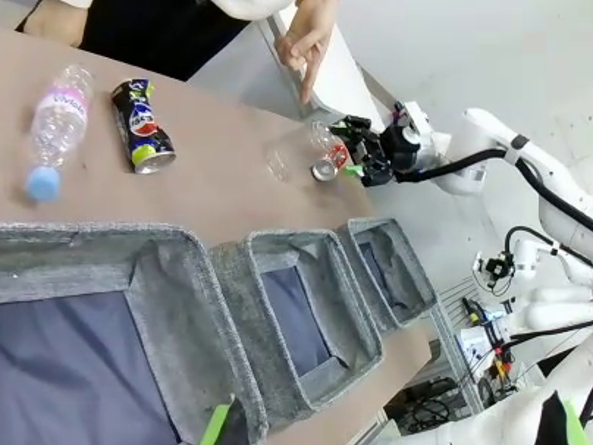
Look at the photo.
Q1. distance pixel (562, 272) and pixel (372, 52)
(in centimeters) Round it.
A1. 182 centimeters

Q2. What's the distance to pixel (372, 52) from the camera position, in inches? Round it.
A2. 127 inches

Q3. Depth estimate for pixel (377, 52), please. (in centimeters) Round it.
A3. 323 centimeters

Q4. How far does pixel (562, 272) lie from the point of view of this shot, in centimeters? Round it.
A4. 216 centimeters

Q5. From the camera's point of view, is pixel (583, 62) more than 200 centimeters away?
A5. Yes

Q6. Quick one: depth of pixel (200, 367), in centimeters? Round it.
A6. 51 centimeters

